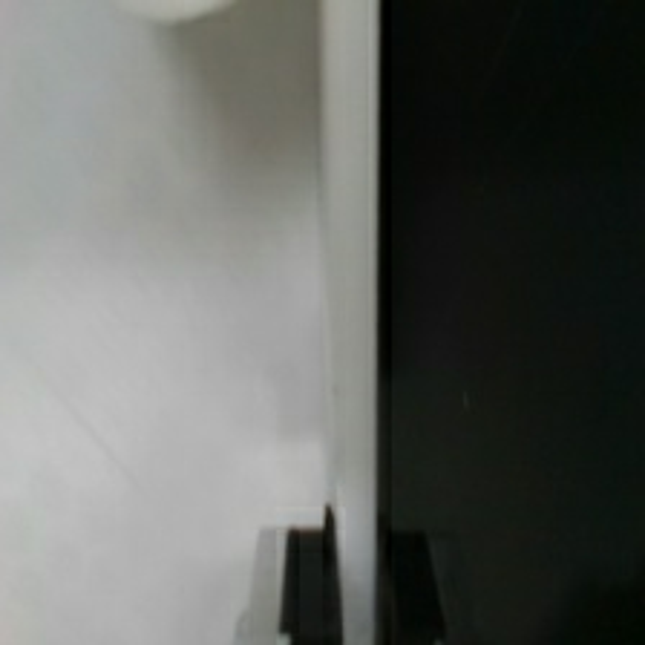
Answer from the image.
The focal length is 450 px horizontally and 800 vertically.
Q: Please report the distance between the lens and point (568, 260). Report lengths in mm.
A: Roughly 102mm
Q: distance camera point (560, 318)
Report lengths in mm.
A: Roughly 104mm
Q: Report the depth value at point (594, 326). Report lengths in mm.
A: Roughly 106mm
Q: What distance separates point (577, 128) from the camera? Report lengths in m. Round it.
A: Roughly 0.10m
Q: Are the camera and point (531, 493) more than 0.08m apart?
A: Yes
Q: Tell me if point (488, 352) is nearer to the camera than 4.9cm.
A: No
